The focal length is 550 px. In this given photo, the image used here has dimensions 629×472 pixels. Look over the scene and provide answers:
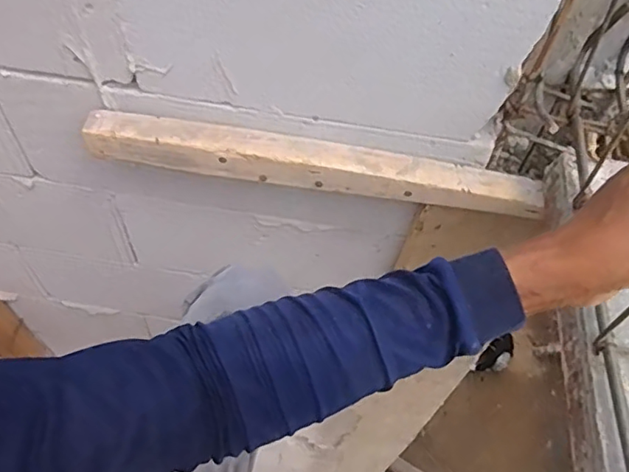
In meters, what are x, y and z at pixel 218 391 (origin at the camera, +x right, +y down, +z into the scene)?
(-0.060, 0.097, 0.345)

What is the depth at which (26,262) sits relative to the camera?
3.489 feet

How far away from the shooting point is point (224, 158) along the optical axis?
2.150 feet

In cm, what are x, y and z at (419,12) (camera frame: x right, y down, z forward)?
(9.6, -20.4, 50.7)

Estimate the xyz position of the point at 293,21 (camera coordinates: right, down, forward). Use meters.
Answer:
(-0.020, -0.207, 0.533)

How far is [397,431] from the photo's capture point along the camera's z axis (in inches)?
59.33

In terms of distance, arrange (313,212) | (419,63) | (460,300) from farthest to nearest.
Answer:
(313,212) → (419,63) → (460,300)

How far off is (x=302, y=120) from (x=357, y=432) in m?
1.21

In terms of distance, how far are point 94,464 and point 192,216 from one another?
563 mm

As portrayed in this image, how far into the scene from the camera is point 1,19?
586mm

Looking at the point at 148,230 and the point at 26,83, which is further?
the point at 148,230

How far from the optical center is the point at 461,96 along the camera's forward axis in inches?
22.79

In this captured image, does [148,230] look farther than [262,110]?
Yes

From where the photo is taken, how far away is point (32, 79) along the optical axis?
645 millimetres

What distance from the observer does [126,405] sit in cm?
31.0

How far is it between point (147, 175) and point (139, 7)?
0.26 meters

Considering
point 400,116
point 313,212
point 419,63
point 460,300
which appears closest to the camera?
point 460,300

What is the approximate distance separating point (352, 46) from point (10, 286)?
35.73 inches

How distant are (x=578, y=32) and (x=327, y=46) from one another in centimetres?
27.8

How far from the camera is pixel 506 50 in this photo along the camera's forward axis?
0.52 meters

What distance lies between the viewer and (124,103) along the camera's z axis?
2.154 ft

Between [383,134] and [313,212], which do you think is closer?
[383,134]

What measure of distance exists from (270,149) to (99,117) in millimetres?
206
